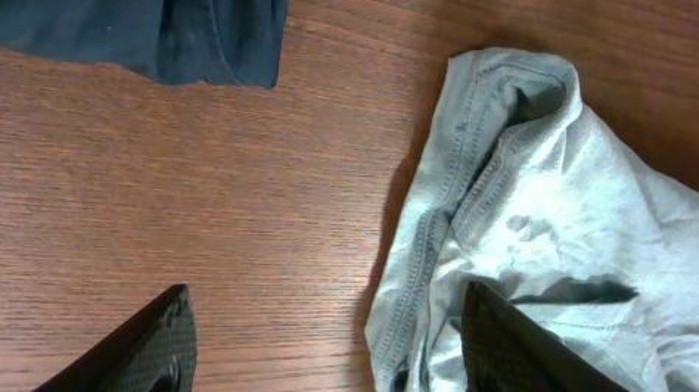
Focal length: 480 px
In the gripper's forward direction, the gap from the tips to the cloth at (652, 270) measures 10.0 centimetres.
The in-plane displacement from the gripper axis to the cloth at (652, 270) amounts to 14.9 centimetres right and 7.9 centimetres down.
